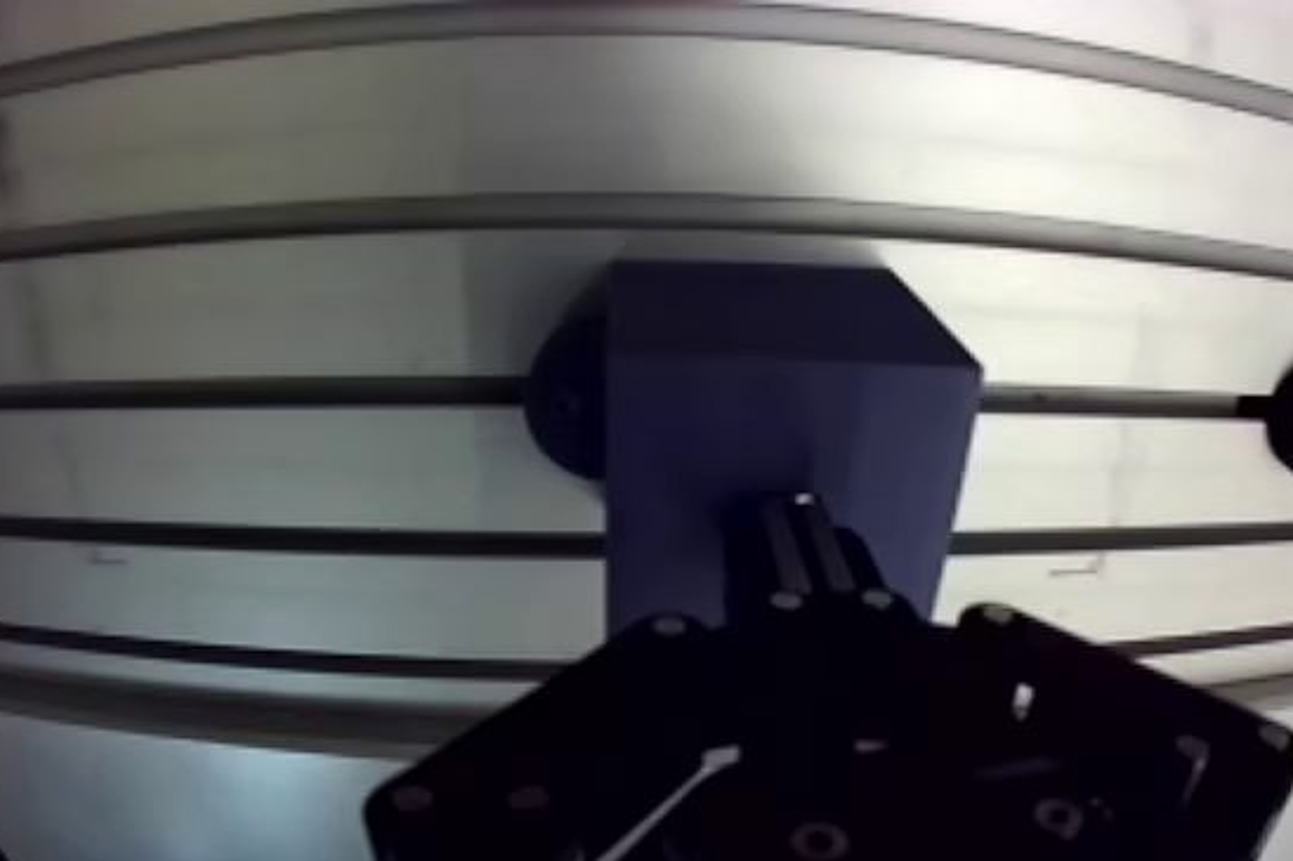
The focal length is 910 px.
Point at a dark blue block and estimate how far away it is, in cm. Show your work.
Pixel: (791, 376)
Edges: (606, 446), (967, 432)
Apparent span = √((967 − 606)² + (446 − 432)²) = 361 px
Real span ≈ 7.3 cm
Distance = focal length × real span ÷ apparent span = 910 × 7.3 ÷ 361 = 18.4 cm
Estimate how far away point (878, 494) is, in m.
0.18
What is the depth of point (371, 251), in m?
0.23
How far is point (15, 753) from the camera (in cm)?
30.2
